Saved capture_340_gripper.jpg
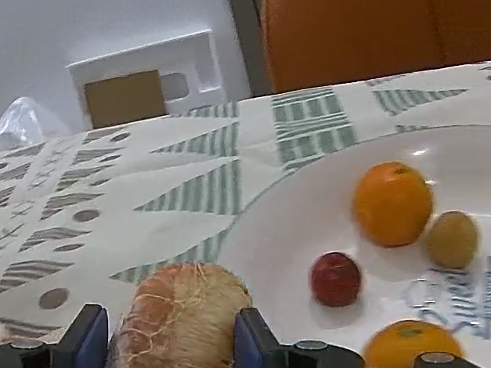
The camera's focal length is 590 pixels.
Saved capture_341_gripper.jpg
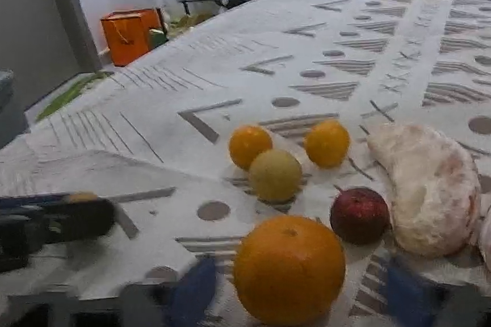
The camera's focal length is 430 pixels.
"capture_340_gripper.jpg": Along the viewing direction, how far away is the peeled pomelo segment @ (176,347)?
122 mm

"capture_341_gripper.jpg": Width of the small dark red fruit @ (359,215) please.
26 mm

